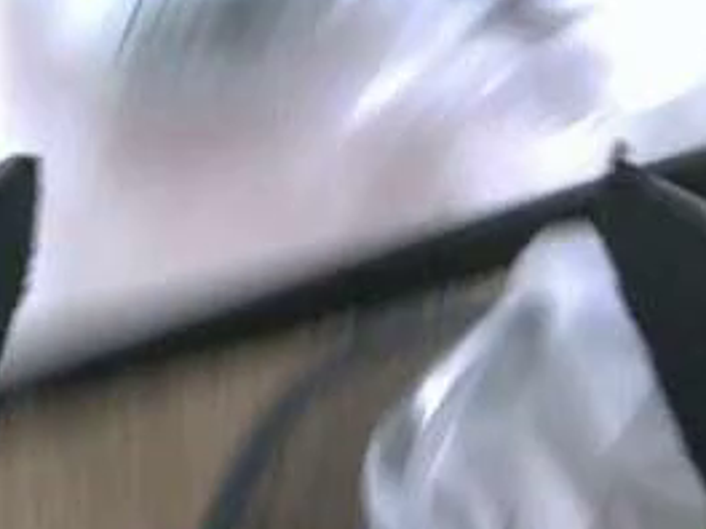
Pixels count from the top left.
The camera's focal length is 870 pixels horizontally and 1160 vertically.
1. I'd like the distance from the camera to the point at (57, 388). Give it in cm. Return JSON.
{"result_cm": 53.3}
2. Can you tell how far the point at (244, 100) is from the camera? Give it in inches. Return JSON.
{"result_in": 15.3}
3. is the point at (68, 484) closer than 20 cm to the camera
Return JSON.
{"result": false}
